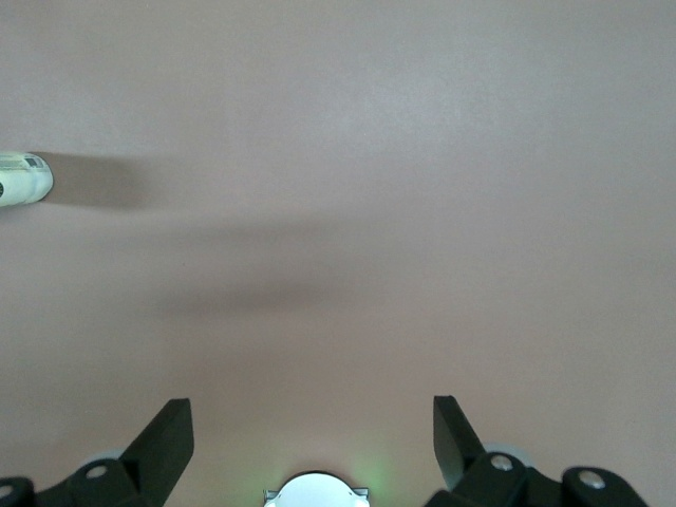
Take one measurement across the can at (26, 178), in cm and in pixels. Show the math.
True size ≈ 7.1 cm
Endpoints: (26, 153), (26, 203)
Size in pixels = 203 − 153 = 50 px
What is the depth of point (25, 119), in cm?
58.5
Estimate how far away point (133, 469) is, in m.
0.112
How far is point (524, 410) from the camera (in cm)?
68.7
